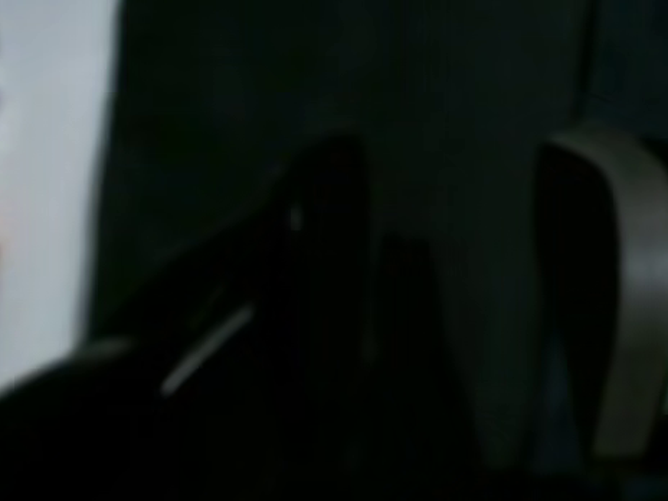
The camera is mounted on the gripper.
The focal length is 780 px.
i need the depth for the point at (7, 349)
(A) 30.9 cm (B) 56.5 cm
(A) 30.9 cm
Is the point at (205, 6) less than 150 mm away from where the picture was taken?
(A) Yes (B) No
(B) No
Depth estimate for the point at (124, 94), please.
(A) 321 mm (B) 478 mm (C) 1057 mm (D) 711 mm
(A) 321 mm
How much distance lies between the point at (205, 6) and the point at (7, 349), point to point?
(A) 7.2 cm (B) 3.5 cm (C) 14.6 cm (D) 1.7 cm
(C) 14.6 cm
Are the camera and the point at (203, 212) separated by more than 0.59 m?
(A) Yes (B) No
(B) No
